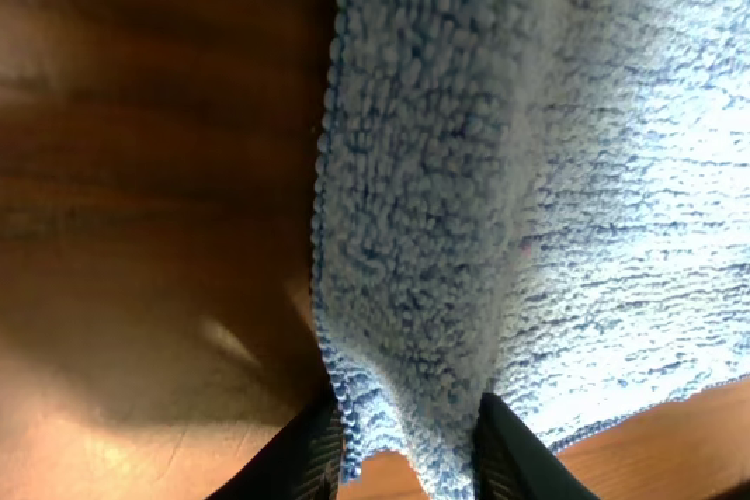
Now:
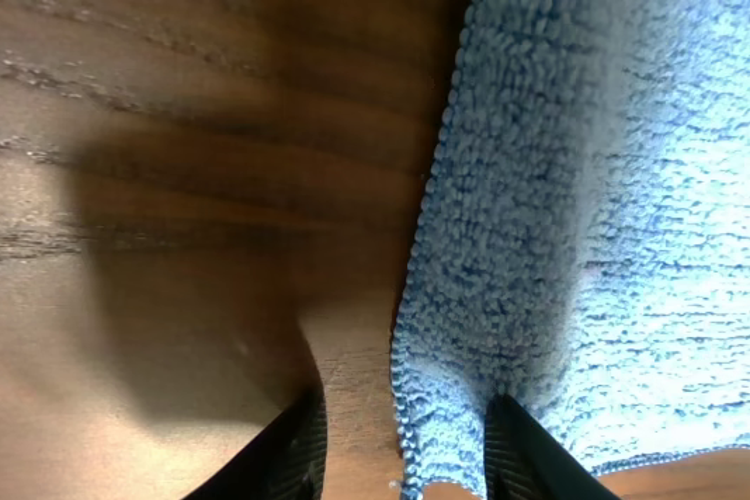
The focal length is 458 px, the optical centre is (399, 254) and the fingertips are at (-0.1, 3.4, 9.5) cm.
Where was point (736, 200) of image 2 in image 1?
[675, 153]
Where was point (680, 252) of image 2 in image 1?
[616, 213]
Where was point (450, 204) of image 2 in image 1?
[342, 168]
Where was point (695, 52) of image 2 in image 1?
out of view
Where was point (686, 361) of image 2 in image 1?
[628, 329]
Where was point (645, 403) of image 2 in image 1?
[592, 381]
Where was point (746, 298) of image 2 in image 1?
[680, 256]
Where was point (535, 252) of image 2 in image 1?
[454, 232]
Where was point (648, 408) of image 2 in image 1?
[594, 385]
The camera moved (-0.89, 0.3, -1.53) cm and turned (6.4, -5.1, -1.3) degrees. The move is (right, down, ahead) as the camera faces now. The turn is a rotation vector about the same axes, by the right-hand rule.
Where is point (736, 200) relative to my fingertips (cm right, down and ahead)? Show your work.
Match in image 1: (675, 153)
Lens distortion: too large to triangulate
Depth: about 10.3 cm
Right of the camera = (x - centre x) * depth / focal length = (736 - 399) * 10.3 / 458 = 7.6 cm
Down from the camera = (y - centre y) * depth / focal length = (200 - 254) * 10.3 / 458 = -1.2 cm
Offset = (right, down, depth) - fingertips = (7.6, -1.2, 10.3) - (-0.1, 3.4, 9.5) = (7.7, -4.6, 0.8) cm
Would the fingertips close on that exact spot? no
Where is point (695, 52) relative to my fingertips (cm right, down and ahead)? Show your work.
Match in image 1: out of view, so can't triangulate
Depth: about 8.2 cm
Right of the camera = (x - centre x) * depth / focal length = (695 - 399) * 8.2 / 458 = 5.3 cm
Down from the camera = (y - centre y) * depth / focal length = (52 - 254) * 8.2 / 458 = -3.6 cm
Offset = (right, down, depth) - fingertips = (5.3, -3.6, 8.2) - (-0.1, 3.4, 9.5) = (5.4, -7.0, -1.3) cm
Would the fingertips close on that exact spot? no
